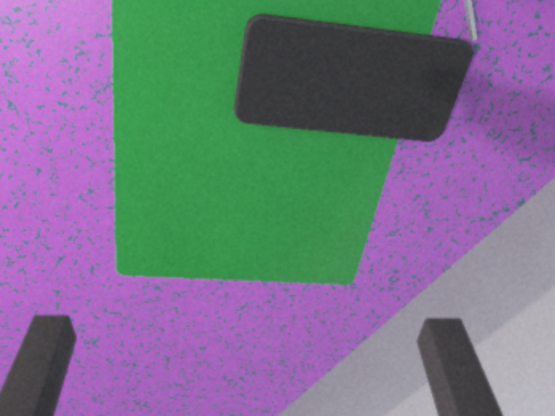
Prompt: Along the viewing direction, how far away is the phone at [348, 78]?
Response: About 35.0cm.

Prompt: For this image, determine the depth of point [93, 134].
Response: About 35.6cm.

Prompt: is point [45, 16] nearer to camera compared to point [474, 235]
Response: Yes.

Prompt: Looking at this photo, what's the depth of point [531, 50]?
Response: About 36.7cm.

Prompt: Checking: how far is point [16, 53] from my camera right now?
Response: About 31.7cm.

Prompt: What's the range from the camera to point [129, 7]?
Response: About 31.1cm.

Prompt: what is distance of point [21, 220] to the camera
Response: About 38.9cm.

